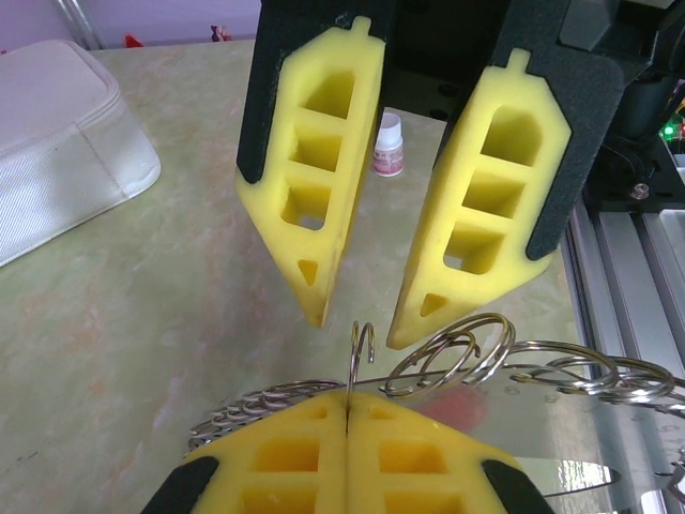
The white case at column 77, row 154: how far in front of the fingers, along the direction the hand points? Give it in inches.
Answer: Around 11.4 in.
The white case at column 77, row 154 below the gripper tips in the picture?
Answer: No.
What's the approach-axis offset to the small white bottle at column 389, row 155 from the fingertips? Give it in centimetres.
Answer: Around 30.1 cm.
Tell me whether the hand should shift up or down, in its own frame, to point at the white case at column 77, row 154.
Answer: Down.
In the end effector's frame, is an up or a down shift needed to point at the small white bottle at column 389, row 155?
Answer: Down.
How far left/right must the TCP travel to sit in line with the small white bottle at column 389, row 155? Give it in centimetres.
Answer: Right: 3.4 cm.
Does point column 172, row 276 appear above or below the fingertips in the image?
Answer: Above.
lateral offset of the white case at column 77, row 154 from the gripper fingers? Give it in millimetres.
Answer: Left: 239 mm.
